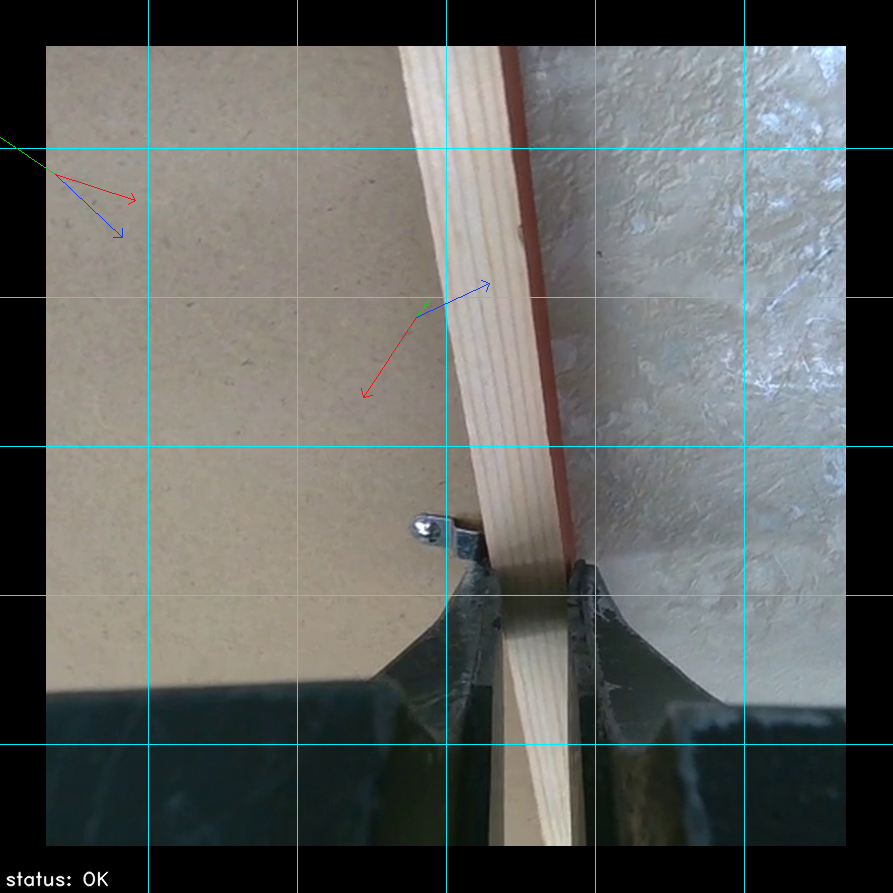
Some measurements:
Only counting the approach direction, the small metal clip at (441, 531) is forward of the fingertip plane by 1.4 cm.
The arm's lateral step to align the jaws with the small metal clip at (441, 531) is 2.2 cm to the left.
